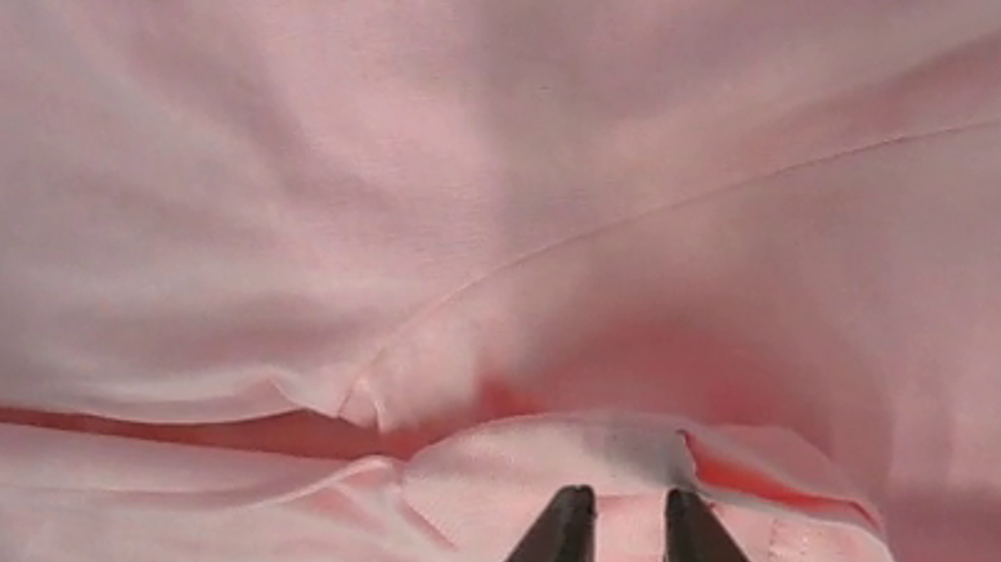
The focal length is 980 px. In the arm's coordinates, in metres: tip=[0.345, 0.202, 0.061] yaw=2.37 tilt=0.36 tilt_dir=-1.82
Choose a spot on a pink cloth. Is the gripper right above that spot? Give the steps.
Pink cloth: at (900, 162)
Where the gripper would land: (646, 439)
Error right in the image ≈ 0.037 m
Error up in the image ≈ 0.042 m
Image right, in the arm's axes = (cos(yaw), sin(yaw)) = (cos(2.37), sin(2.37)) = (-0.717, 0.697)
Image up, in the arm's axes = (-sin(yaw), cos(yaw)) = (-0.697, -0.717)
Move = error right · image right + error up · image up = 0.037 · (-0.717, 0.697) + 0.042 · (-0.697, -0.717) = (-0.056, -0.004) m
Goal = tip + move = (0.345, 0.202) + (-0.056, -0.004) = (0.289, 0.198) m
Distance to move = √((-0.056)² + (-0.004)²) = 0.056 m
Lined up (within 0.02 m)? 0.056 ≥ 0.02, so no
